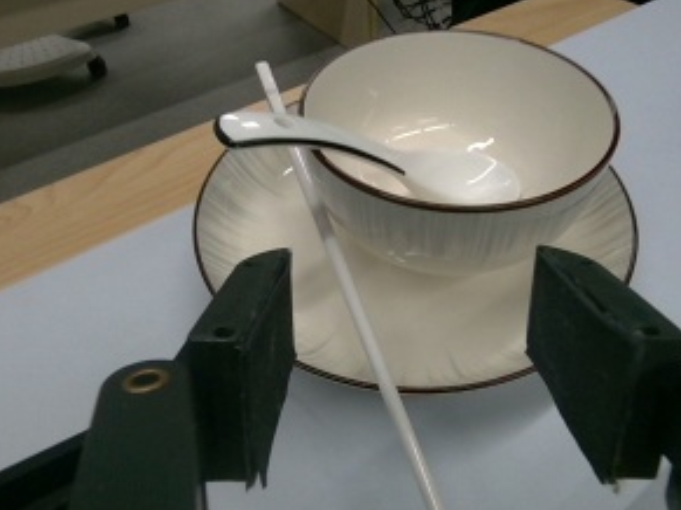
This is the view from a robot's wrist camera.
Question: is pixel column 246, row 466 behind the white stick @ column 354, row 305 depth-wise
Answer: no

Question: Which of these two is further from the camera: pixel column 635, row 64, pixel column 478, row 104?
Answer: pixel column 635, row 64

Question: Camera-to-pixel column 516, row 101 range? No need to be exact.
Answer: 0.21m

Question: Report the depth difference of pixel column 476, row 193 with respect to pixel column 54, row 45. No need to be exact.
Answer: -1.24m

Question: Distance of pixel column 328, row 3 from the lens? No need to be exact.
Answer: 1.64m

